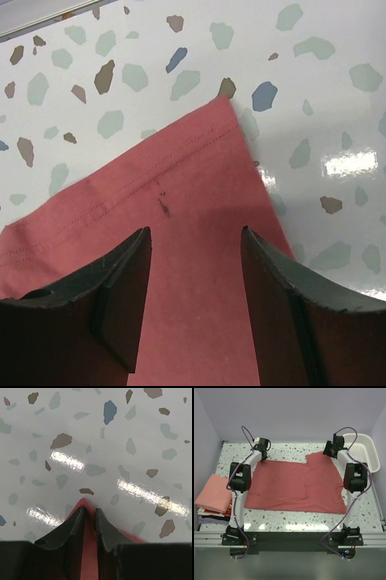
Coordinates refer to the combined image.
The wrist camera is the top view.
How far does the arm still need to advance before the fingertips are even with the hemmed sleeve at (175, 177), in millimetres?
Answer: Approximately 42 mm
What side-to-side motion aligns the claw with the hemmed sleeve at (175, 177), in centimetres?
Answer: 1.1 cm to the left
